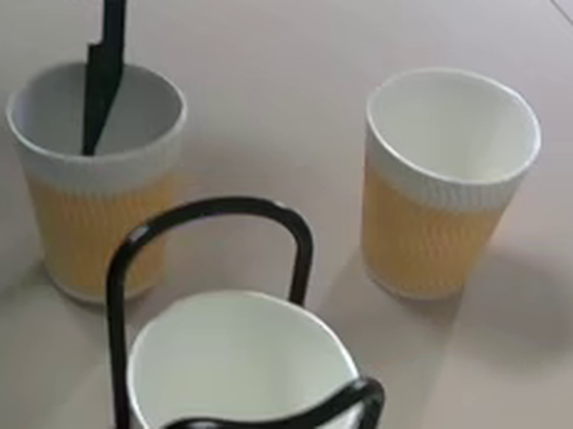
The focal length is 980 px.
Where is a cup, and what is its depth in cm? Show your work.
Location: (452, 135)
Endpoints: (445, 295), (456, 69)
Size in the image = sqrt((456 - 445)^2 + (295 - 69)^2) = 226 px
Physical size: about 10.0 cm
Depth = focal length * physical size / size in the image = 980 * 10.0 / 226 = 43.4 cm
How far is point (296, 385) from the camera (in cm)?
32.0
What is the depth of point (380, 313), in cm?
43.9
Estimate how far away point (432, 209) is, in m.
0.405
